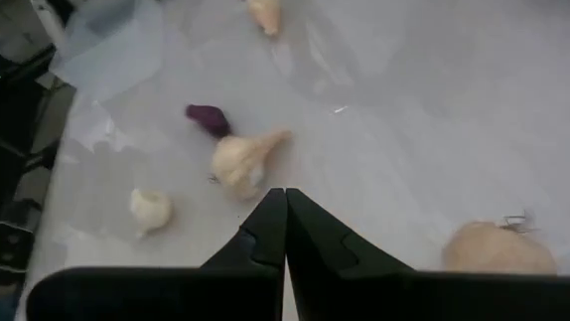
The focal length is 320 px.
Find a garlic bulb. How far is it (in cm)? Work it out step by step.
Location: (240, 153)
Edge pixels: (221, 139), (264, 164)
Size in the image = sqrt((264 - 221)^2 + (164 - 139)^2) = 50 px
Physical size ≈ 3.5 cm
Distance = focal length * physical size / size in the image = 320 * 3.5 / 50 = 22.4 cm
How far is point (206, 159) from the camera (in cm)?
28.5
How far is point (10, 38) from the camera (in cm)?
343.8
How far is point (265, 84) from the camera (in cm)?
30.8
